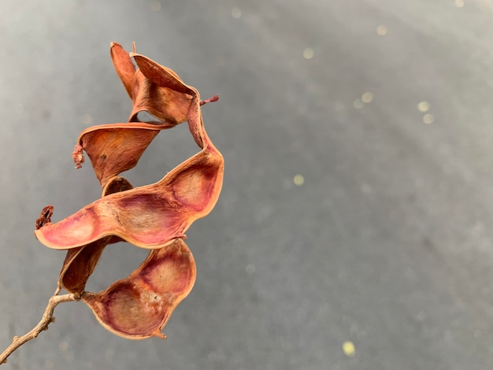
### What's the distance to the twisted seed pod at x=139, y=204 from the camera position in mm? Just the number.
153

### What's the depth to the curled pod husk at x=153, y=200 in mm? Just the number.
156

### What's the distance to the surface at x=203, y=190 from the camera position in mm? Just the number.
159

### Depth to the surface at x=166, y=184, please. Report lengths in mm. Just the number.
157

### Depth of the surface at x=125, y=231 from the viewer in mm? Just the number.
146

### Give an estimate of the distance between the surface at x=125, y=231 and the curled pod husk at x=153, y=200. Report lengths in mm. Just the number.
15

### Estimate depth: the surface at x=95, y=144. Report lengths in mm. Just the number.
164

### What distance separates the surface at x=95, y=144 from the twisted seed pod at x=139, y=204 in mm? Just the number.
27

